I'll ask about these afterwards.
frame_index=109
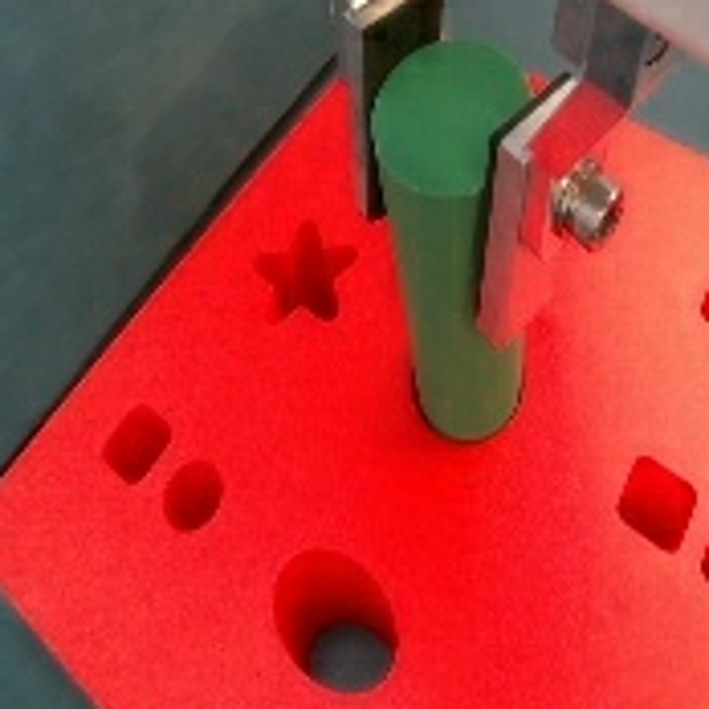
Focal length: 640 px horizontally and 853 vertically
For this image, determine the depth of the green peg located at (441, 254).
That's 5 in.
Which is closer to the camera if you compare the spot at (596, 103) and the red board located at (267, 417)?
The spot at (596, 103) is closest.
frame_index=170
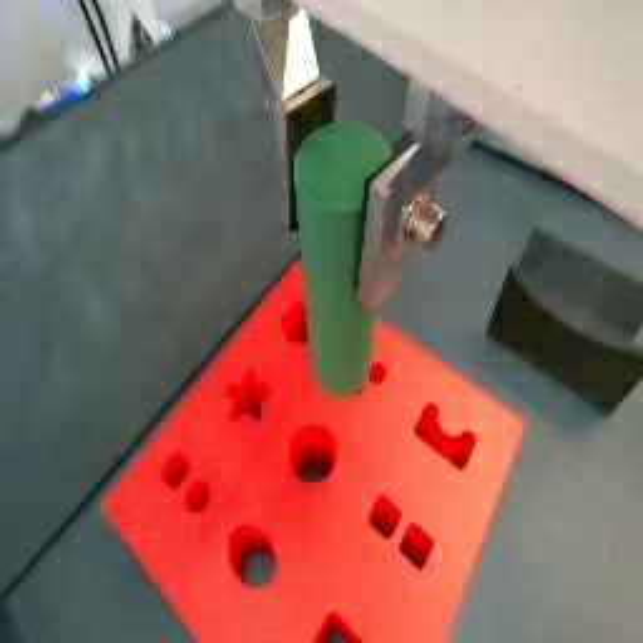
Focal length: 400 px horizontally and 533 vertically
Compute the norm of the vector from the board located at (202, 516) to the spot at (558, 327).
~13 in
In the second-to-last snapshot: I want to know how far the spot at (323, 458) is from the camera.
About 8 in from the camera.
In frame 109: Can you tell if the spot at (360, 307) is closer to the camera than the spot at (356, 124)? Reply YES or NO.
NO.
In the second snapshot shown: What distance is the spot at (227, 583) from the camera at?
Maybe 10 in.
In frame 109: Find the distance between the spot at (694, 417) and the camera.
7 in.
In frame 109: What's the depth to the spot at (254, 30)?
I'd say 13 in.
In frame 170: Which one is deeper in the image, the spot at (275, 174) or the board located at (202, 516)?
I'd go with the spot at (275, 174).
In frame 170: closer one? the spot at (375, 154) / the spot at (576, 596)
The spot at (375, 154) is closest.
